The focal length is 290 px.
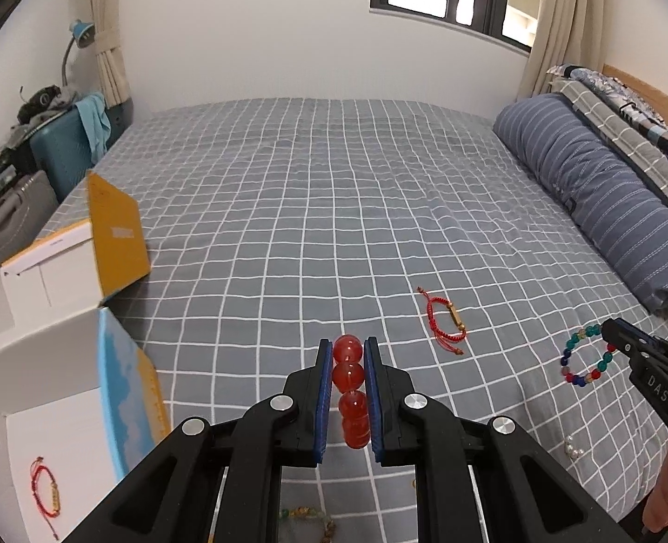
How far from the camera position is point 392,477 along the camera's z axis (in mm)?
214

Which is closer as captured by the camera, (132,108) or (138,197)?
(138,197)

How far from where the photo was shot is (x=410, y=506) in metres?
0.192

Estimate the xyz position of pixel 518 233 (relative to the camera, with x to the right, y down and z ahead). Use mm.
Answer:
(391, -84, 515)

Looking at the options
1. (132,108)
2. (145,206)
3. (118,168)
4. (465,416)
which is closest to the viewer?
(465,416)

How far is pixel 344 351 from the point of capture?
0.121 m

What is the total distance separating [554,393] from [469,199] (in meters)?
0.475

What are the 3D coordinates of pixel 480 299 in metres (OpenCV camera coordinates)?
(0.212, 0.039, 0.375)

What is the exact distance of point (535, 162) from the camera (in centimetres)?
71.3

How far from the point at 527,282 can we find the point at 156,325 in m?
0.569

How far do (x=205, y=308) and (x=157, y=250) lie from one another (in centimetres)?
18.8

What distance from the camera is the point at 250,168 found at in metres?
0.648

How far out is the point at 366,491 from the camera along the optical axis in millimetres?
205

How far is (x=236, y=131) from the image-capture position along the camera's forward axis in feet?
2.553

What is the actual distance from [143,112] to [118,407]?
126.6cm

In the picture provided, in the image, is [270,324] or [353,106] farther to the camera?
[353,106]

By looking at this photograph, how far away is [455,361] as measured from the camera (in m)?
0.301

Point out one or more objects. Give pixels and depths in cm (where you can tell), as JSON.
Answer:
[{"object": "bed", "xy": [330, 199], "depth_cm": 55.4}, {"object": "gold tube", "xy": [455, 315], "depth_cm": 34.8}, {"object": "red cord bracelet", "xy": [46, 491]}]
